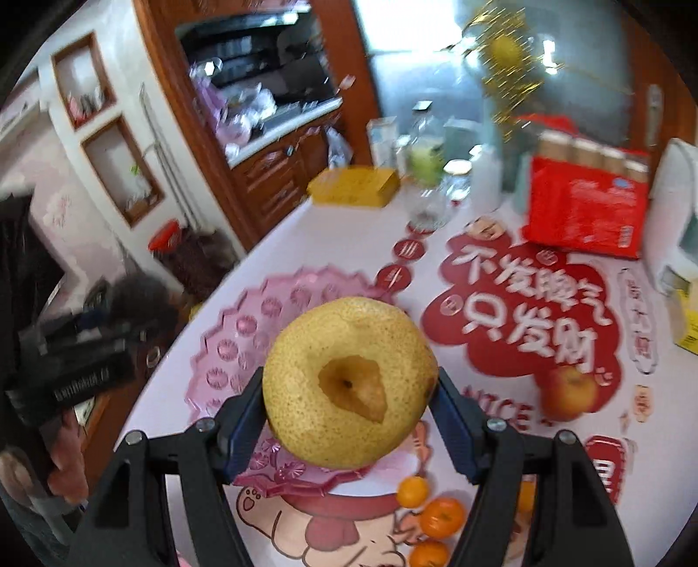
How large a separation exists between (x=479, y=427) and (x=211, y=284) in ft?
4.92

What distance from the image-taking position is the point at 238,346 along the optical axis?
0.33 m

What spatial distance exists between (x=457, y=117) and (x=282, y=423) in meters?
0.65

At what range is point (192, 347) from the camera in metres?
0.40

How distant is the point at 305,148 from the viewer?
1.47 meters

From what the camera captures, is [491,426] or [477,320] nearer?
[491,426]

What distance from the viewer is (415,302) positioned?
0.37 m

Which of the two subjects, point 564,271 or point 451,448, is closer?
point 451,448

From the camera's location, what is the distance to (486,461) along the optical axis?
61 mm

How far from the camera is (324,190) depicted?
55.6cm

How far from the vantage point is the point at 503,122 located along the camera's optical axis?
1.330ft

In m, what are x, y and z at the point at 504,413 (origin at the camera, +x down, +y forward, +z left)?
(0.128, 0.245, -0.174)

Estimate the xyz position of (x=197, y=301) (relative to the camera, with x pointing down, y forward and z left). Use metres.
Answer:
(0.005, 1.323, 0.857)

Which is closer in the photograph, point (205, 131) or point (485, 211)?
point (485, 211)

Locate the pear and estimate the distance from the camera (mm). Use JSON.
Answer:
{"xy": [349, 380], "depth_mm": 89}

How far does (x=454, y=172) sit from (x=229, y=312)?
1.584 feet

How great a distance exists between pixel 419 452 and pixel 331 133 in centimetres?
191.0

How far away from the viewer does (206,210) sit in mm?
1226
